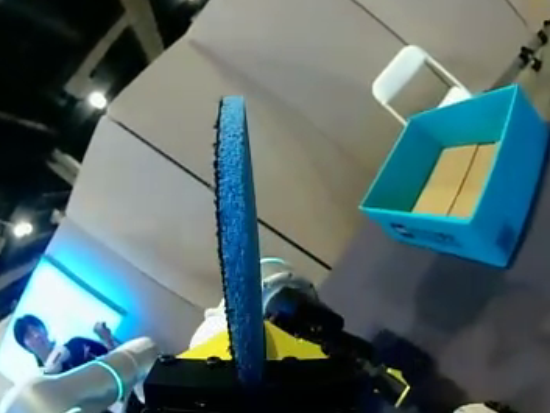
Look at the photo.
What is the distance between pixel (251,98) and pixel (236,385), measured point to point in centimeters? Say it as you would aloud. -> One hundred ninety-one centimetres
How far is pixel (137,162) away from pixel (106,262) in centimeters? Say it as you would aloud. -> Seventy-four centimetres
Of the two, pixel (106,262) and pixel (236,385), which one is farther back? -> Pixel (106,262)
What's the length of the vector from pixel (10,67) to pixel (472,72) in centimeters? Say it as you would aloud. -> Five hundred fourteen centimetres
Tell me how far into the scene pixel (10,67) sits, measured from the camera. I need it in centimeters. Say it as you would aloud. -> Three hundred six centimetres
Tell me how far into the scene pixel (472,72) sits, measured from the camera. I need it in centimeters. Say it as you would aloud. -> One hundred seventy-five centimetres
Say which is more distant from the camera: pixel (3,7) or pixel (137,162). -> Pixel (3,7)
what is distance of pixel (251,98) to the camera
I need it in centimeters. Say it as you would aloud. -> One hundred eighty-six centimetres
